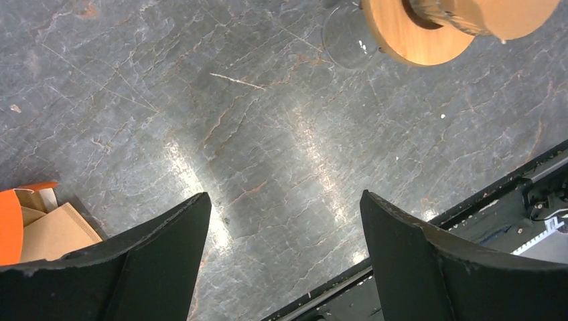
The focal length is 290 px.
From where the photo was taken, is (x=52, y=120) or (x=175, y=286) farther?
(x=52, y=120)

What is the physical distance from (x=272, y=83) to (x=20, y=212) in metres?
0.286

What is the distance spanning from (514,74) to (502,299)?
0.548 meters

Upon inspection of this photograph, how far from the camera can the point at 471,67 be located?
439mm

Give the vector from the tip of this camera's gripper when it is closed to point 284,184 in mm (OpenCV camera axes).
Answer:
(-4, 13, 239)

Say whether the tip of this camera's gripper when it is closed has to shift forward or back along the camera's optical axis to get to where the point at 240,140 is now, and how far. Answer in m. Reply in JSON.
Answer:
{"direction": "forward", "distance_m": 0.214}

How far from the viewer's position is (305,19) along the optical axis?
360 mm

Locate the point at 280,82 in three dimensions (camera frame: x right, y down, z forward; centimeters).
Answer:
(-1.0, -9.9, 36.5)

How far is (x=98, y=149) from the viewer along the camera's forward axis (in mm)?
323

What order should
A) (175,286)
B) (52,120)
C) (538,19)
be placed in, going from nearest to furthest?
(175,286), (538,19), (52,120)

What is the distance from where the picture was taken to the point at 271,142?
37.4cm

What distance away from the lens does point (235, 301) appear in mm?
397

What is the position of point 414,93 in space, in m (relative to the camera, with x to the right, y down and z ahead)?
(0.183, -0.099, 0.419)

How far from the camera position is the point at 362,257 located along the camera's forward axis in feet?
1.446

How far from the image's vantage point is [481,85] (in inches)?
17.67

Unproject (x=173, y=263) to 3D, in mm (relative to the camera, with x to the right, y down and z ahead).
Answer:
(-40, 36, 100)

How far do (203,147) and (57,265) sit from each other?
0.306 metres

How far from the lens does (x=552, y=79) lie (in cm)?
48.6

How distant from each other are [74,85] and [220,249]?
0.252m

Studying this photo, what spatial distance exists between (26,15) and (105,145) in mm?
144

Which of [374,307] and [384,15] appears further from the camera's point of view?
[374,307]

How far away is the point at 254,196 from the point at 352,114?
174 millimetres

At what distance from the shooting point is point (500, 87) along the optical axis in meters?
0.460

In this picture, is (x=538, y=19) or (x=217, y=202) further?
(x=217, y=202)

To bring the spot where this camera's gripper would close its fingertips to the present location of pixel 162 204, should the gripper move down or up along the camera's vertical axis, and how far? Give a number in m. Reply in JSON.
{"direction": "down", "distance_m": 0.035}

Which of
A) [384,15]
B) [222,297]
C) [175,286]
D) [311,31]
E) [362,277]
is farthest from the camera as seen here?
[362,277]

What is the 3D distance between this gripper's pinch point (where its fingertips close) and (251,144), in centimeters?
22.7
